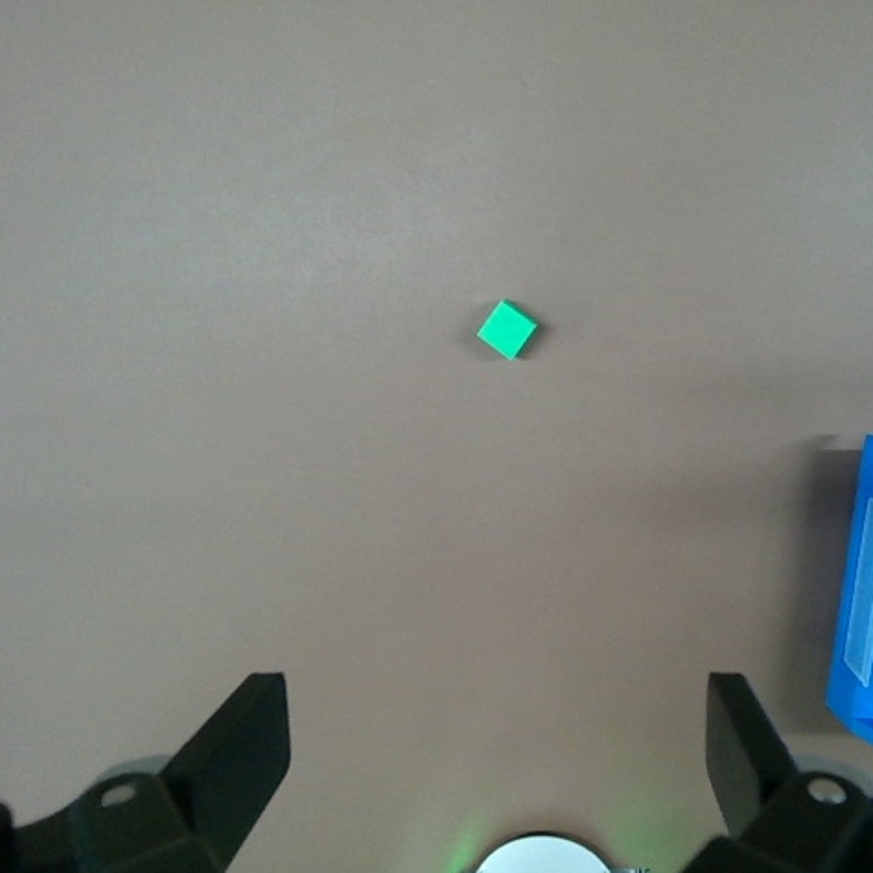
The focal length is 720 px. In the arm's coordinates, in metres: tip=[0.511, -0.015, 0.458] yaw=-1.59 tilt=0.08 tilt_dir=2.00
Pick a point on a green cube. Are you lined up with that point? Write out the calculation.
Green cube: at (507, 330)
Where the gripper would land: (570, 456)
Offset right in the image ≈ -0.046 m
Offset up in the image ≈ 0.106 m
Image right, in the arm's axes = (cos(yaw), sin(yaw)) = (cos(-1.59), sin(-1.59)) = (-0.019, -1.000)
Image up, in the arm's axes = (-sin(yaw), cos(yaw)) = (1.000, -0.019)
Move = offset right × image right + offset up × image up = -0.046 × (-0.019, -1.000) + 0.106 × (1.000, -0.019) = (0.107, 0.044) m
Target = tip + move = (0.511, -0.015) + (0.107, 0.044) = (0.618, 0.029) m
Distance to move = √(0.107² + 0.044²) = 0.116 m
Lined up (within 0.02 m)? 0.116 ≥ 0.02, so no
